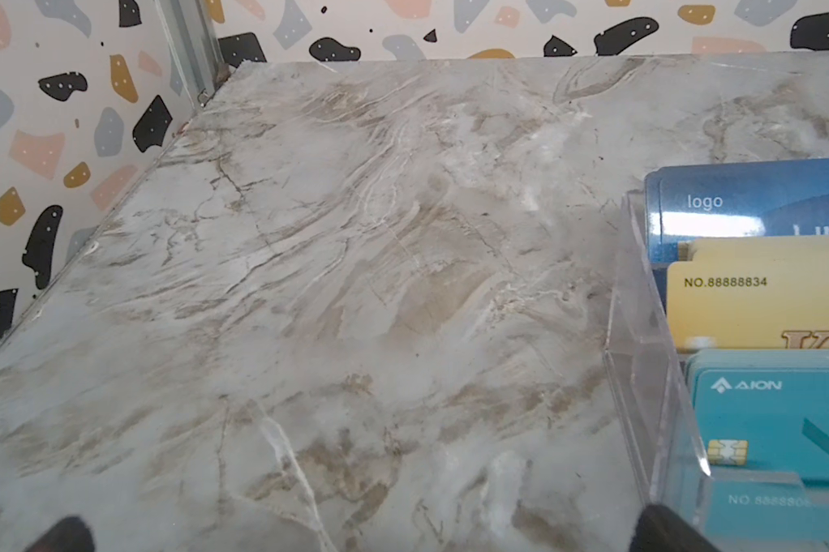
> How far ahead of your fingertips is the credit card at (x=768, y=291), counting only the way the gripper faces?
The remaining forward travel before the fingers are even with the credit card at (x=768, y=291) is 3.4 in.
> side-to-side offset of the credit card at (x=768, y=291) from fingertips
The arm's lateral step to align the jaws with the credit card at (x=768, y=291) is 5.1 in to the right.
